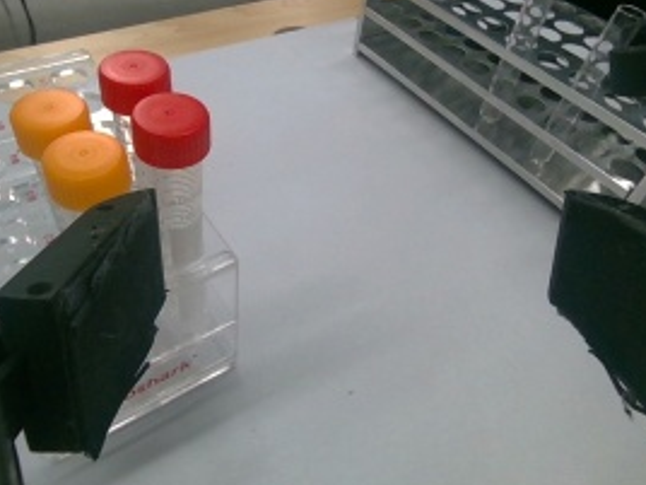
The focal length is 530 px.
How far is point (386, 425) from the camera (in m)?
0.21
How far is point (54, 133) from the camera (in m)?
0.14
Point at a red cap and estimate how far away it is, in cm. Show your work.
Pixel: (169, 114)
Edges: (133, 130), (208, 130)
Size in the image = 208 - 133 = 75 px
Physical size ≈ 1.9 cm
Depth = focal length * physical size / size in the image = 530 * 1.9 / 75 = 13.4 cm
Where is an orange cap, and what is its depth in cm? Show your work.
Pixel: (85, 162)
Edges: (46, 185), (123, 151)
Size in the image = sqrt((123 - 46)^2 + (185 - 151)^2) = 84 px
Physical size ≈ 2.1 cm
Depth = focal length * physical size / size in the image = 530 * 2.1 / 84 = 13.2 cm
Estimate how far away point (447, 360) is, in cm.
23.9
